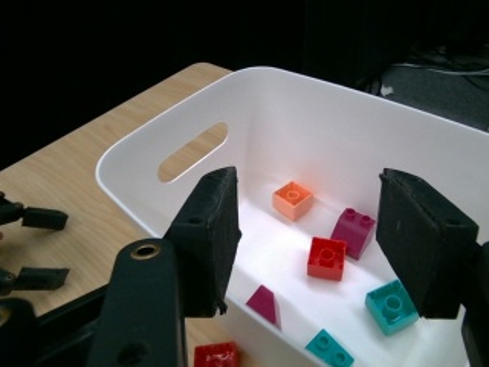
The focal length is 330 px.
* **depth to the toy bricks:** 12 inches
